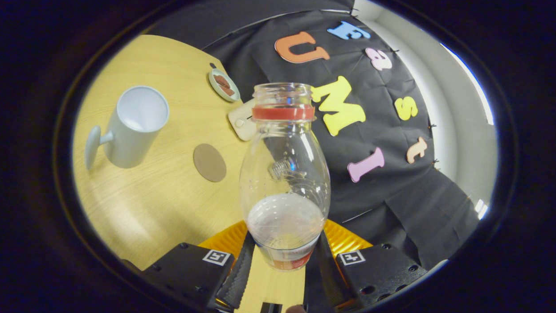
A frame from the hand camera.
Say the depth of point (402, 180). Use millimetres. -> 832 millimetres
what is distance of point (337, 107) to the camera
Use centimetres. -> 77.0 centimetres
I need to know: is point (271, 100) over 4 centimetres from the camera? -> yes
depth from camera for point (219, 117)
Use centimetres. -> 45.7 centimetres
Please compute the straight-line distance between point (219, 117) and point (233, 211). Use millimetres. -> 350 millimetres
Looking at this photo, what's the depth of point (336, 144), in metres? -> 0.813 metres
